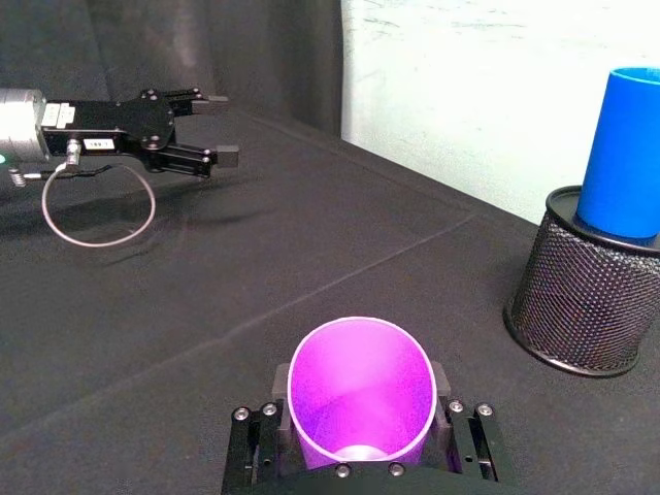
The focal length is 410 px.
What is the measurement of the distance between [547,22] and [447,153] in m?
0.282

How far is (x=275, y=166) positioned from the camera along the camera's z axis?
1.810ft

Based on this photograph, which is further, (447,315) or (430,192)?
(430,192)

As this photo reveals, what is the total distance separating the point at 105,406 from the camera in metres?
0.236

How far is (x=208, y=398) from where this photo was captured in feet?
0.797

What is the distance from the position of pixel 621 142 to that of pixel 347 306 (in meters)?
0.201

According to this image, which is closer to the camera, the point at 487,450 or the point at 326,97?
the point at 487,450

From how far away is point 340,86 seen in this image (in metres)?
0.954

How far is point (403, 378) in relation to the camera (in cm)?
16.1

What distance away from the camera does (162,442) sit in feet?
0.716

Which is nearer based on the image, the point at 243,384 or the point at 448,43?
the point at 243,384

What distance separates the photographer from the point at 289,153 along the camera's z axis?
0.595 m

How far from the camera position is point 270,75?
84.3cm

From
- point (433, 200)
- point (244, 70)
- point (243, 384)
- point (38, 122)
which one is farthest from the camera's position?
point (244, 70)

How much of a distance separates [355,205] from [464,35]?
0.464 m

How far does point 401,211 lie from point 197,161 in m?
0.224

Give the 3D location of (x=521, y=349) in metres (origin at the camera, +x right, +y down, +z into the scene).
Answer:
(0.133, 0.070, 0.280)

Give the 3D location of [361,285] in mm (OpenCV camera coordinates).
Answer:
(27, 31, 340)

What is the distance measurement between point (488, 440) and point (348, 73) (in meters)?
0.981

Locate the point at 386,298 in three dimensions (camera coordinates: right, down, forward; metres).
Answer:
(0.045, 0.040, 0.325)

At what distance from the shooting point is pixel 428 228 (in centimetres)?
42.0

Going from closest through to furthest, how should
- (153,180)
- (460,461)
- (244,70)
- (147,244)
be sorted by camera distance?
(460,461)
(147,244)
(153,180)
(244,70)

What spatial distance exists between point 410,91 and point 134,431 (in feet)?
2.674
